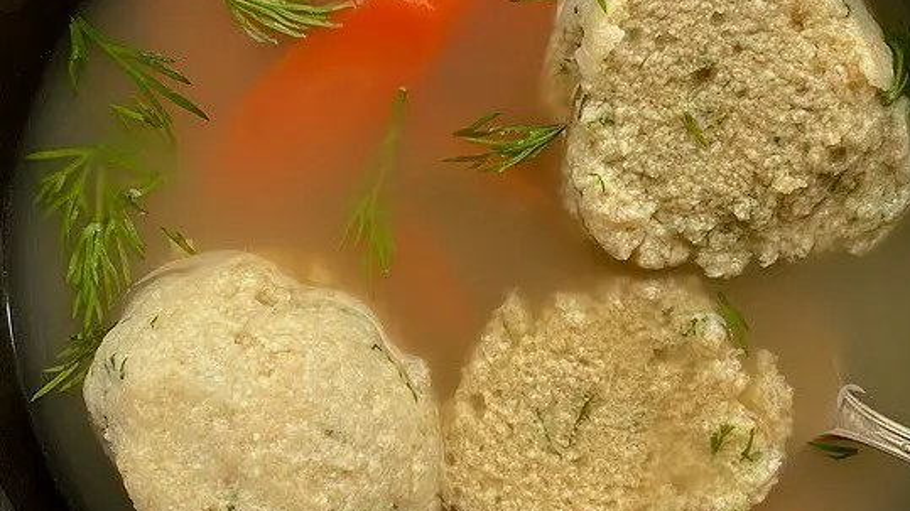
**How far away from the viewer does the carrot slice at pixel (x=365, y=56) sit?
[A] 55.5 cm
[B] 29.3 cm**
B

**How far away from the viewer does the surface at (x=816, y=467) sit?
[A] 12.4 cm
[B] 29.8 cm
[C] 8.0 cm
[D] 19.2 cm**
B

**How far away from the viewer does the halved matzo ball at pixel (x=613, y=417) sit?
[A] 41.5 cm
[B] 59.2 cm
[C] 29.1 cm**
C

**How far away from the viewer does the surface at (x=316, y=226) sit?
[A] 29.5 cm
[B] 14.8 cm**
A

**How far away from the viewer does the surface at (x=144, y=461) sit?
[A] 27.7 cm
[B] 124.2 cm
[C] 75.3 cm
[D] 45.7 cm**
A

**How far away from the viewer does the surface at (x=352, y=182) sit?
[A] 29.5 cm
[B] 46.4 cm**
A

